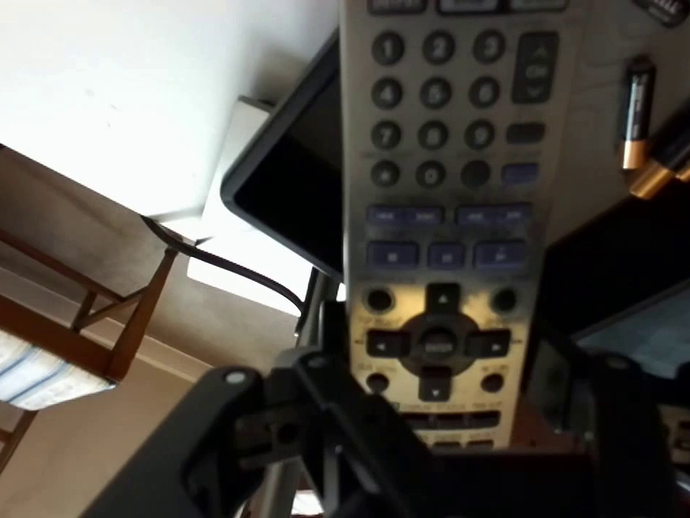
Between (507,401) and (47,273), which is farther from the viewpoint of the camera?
(47,273)

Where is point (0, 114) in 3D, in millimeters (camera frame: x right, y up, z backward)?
(-184, 77, -278)

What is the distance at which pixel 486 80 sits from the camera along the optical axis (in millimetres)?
112

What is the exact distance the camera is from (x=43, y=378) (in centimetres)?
122.1

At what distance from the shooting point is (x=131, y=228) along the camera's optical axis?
1.467m

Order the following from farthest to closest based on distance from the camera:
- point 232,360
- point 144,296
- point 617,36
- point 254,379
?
1. point 232,360
2. point 144,296
3. point 617,36
4. point 254,379

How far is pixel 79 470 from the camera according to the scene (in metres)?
1.707

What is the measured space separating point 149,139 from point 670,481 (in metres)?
0.266

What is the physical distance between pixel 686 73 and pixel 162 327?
185.9 centimetres

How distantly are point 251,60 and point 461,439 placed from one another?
17.4cm

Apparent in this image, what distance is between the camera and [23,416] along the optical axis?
1527 mm

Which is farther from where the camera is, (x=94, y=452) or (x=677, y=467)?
(x=94, y=452)

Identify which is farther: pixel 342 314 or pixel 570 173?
pixel 570 173

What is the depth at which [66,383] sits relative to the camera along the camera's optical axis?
1230 mm

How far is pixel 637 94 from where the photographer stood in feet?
0.616

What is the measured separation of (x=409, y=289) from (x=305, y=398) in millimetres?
38

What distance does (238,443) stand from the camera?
0.356 feet

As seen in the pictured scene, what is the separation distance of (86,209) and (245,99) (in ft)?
4.475

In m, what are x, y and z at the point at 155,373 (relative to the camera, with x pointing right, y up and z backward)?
(-0.702, -0.425, -1.938)

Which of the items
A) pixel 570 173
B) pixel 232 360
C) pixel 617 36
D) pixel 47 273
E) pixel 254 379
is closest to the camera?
pixel 254 379

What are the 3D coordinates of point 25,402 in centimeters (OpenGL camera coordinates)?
(-83.0, -37.3, -135.1)

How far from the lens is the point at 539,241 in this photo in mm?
129

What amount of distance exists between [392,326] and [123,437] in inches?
76.59
